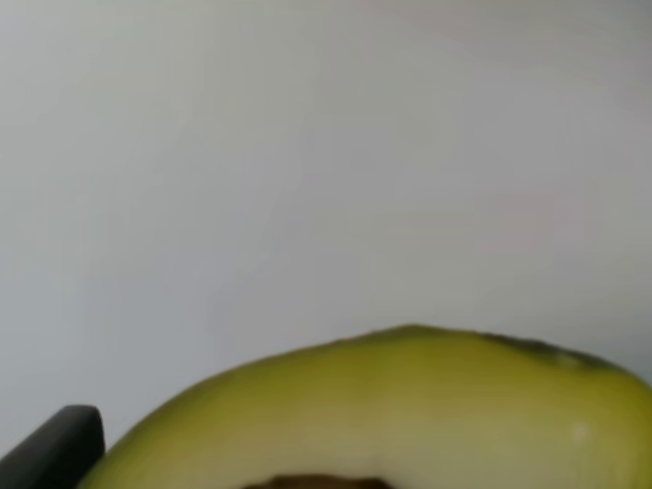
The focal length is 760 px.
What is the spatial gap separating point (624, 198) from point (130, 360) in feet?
0.370

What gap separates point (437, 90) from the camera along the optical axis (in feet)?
0.478

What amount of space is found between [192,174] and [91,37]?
1.28 inches

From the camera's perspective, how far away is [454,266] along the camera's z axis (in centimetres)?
15.9

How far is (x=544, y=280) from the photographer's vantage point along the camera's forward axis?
15.9 cm

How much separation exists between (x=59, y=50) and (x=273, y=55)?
0.136 ft

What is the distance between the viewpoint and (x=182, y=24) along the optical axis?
14.2cm

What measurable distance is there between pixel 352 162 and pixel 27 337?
0.277 feet

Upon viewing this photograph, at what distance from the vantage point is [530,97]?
0.478ft

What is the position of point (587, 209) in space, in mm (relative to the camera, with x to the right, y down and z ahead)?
(52, -7, 153)

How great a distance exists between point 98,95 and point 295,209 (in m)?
0.045

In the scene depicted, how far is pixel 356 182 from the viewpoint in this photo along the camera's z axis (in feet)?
0.503

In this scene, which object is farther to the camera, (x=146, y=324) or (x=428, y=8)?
(x=146, y=324)

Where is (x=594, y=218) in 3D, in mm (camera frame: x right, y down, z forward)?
(54, -5, 154)

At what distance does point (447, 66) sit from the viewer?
0.472ft

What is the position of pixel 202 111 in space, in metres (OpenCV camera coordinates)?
(-0.025, -0.026, 0.150)

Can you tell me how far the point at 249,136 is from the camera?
15.2cm

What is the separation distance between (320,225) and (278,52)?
0.118 ft

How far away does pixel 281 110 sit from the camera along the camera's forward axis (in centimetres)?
14.9
